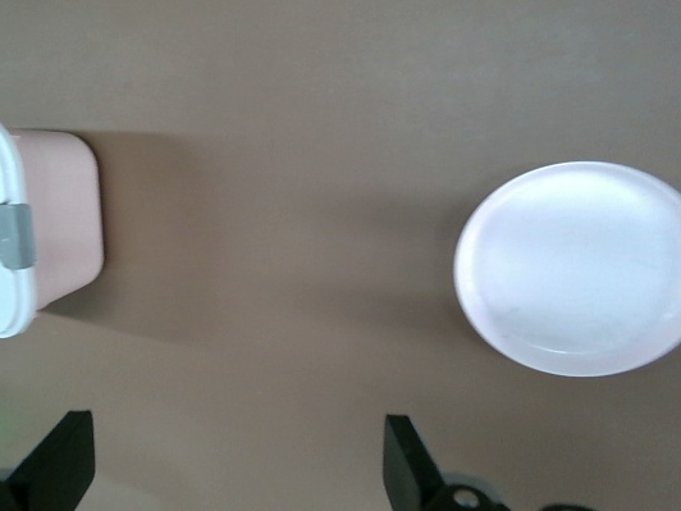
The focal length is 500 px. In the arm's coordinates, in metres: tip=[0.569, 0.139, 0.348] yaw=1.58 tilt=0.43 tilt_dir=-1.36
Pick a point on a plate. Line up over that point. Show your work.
Plate: at (570, 252)
Going straight down, the gripper lands at: (410, 239)
Gap right in the image ≈ 0.135 m
Gap up in the image ≈ -0.002 m
Image right, in the arm's axes = (cos(yaw), sin(yaw)) = (cos(1.58), sin(1.58)) = (-0.009, 1.000)
Image up, in the arm's axes = (-sin(yaw), cos(yaw)) = (-1.000, -0.009)
Move = gap right · image right + gap up · image up = 0.135 · (-0.009, 1.000) + (-0.002) · (-1.000, -0.009) = (0.001, 0.135) m
New position = tip + move = (0.569, 0.139) + (0.001, 0.135) = (0.570, 0.274) m
Distance to move = √(0.001² + 0.135²) = 0.135 m
Lined up before the move (within 0.02 m)? 0.135 ≥ 0.02, so no
